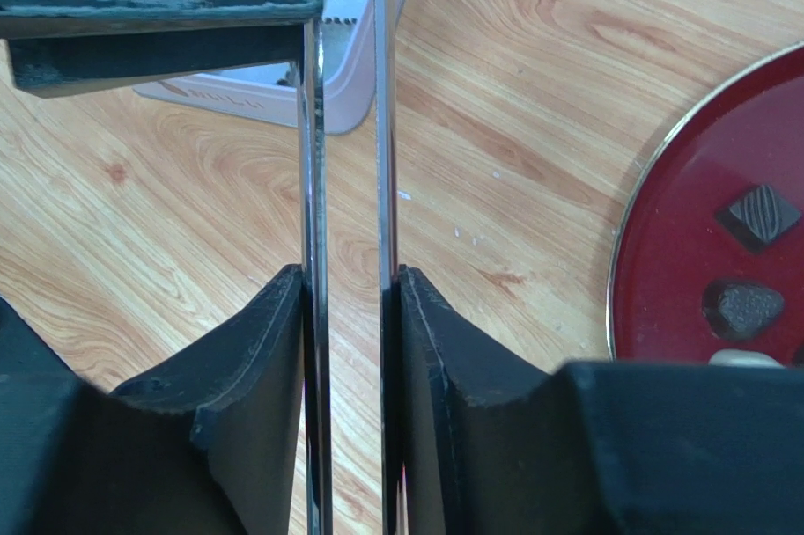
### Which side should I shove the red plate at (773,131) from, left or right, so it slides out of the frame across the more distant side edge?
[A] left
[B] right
[B] right

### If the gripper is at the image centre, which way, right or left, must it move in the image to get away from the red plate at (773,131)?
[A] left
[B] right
[A] left

